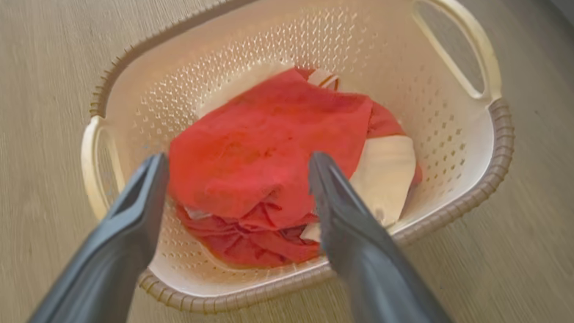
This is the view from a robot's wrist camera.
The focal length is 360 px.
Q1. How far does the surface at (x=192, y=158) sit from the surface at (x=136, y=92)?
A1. 8.0 centimetres

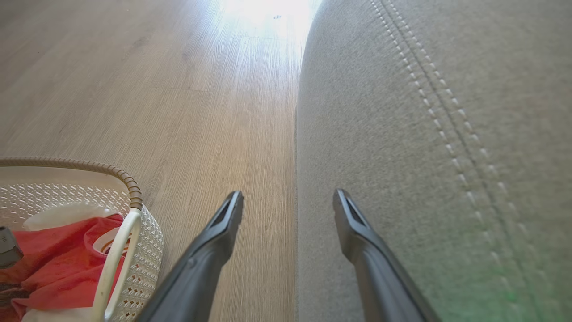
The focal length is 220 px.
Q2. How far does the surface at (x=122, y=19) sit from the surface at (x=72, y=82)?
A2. 36.3 centimetres

